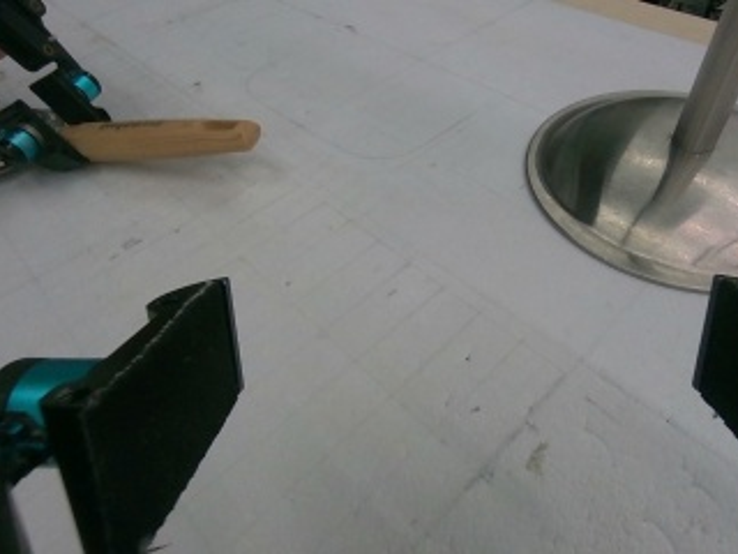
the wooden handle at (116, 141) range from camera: 10.2 inches.
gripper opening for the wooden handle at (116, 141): 0.7 inches.
